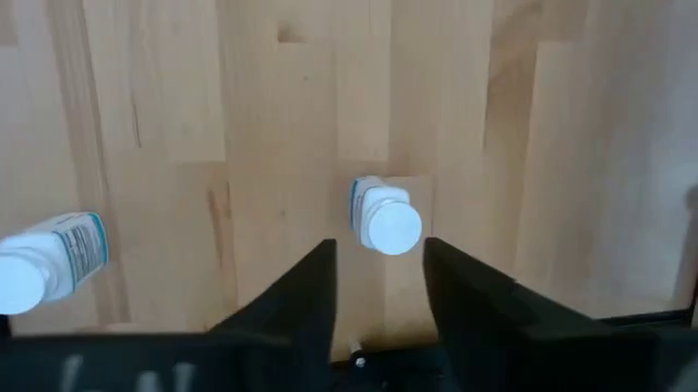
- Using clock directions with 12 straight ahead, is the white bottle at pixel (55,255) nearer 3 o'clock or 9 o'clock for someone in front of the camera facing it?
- 3 o'clock.
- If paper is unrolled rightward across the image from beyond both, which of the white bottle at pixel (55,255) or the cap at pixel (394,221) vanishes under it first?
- The white bottle.
